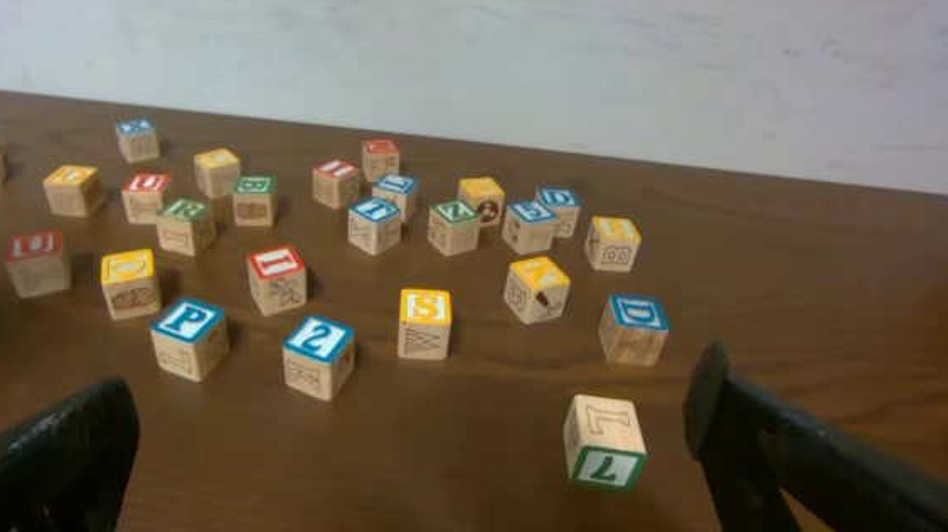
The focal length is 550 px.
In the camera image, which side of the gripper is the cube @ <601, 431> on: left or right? right
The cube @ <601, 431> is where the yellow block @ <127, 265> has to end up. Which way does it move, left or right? right
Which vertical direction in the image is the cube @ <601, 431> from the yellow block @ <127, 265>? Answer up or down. down
